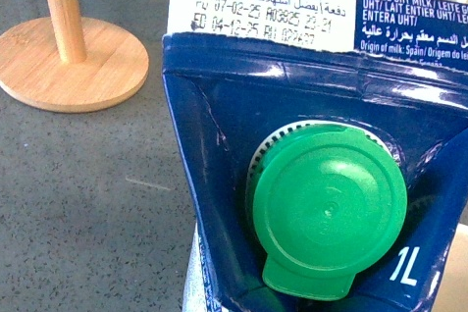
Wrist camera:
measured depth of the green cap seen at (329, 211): 0.08 meters
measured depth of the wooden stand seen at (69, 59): 0.33 meters
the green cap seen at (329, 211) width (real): 0.03 meters
